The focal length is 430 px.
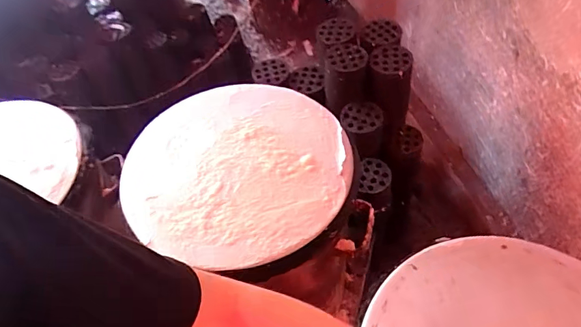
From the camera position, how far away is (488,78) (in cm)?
142.9

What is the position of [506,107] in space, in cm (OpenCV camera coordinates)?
(67.2, -17.3, 132.5)

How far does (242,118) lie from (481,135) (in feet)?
3.454

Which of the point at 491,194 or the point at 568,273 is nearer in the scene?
the point at 568,273

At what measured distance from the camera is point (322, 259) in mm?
711

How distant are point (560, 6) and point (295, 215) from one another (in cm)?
86.0

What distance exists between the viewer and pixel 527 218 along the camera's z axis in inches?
52.86

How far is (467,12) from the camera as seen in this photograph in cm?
141.7

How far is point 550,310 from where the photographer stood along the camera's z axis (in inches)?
21.03

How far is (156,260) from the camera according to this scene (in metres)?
0.305

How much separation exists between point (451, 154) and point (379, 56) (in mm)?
769

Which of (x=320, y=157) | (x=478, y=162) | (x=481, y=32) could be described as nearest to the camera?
(x=320, y=157)

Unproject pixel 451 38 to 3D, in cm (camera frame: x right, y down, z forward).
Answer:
(59.1, -45.9, 155.9)

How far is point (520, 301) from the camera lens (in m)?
0.547

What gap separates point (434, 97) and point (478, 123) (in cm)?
28.4

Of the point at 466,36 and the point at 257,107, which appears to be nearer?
the point at 257,107

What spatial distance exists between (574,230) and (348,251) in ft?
2.587

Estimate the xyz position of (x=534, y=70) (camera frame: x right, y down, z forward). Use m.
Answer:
(0.651, -0.248, 1.136)

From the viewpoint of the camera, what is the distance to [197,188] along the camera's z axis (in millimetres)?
673

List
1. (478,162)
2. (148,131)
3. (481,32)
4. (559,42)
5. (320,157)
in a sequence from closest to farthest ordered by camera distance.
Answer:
(320,157) → (148,131) → (559,42) → (481,32) → (478,162)

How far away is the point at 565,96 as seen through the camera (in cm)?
105.1

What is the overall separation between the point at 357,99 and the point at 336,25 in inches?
8.23

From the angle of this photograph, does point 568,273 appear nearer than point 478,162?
Yes
